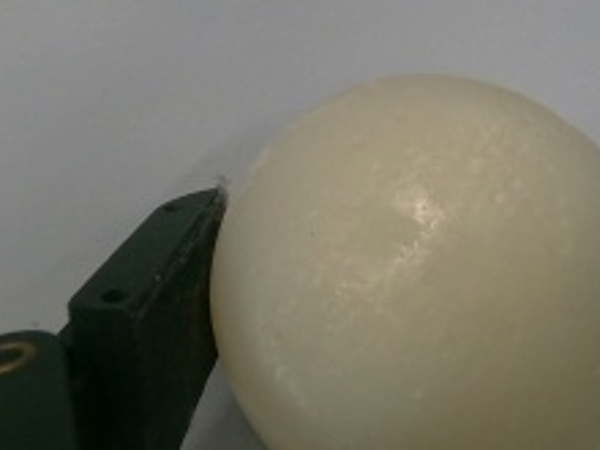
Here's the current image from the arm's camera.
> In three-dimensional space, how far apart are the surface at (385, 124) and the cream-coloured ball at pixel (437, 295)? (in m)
~0.024 m
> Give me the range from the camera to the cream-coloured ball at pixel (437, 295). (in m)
~0.068 m
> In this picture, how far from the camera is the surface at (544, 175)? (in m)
~0.073 m
